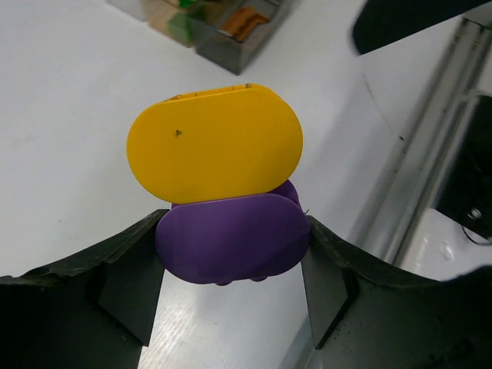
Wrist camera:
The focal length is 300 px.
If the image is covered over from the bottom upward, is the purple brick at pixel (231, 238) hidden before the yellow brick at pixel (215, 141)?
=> yes
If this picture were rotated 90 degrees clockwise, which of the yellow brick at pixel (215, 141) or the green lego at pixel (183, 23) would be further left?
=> the yellow brick
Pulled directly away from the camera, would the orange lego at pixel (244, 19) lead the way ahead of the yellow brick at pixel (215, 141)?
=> yes
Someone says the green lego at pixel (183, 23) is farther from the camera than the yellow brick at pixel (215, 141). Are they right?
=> yes
